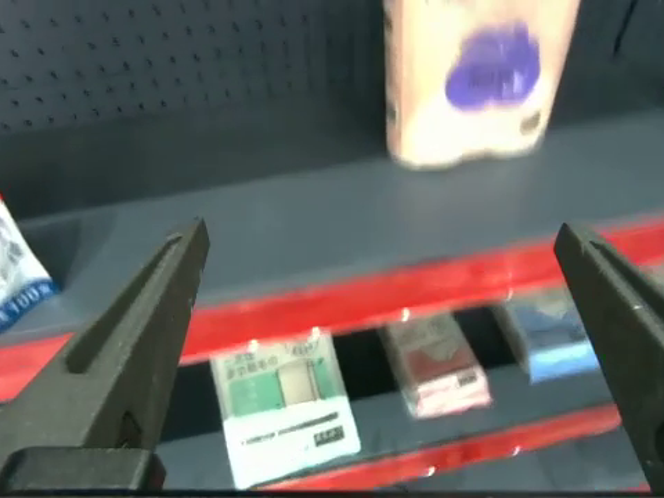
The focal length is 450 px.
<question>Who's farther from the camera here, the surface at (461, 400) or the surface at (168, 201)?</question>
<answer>the surface at (461, 400)</answer>
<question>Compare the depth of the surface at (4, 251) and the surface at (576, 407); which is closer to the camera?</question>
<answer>the surface at (4, 251)</answer>
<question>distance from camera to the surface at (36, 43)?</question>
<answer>about 48.8 cm</answer>
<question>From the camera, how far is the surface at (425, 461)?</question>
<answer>about 63.7 cm</answer>
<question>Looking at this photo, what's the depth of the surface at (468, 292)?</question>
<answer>about 35.1 cm</answer>
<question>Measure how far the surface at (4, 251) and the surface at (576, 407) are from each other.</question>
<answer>about 73.3 cm</answer>
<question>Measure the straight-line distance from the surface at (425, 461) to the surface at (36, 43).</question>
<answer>about 70.0 cm</answer>
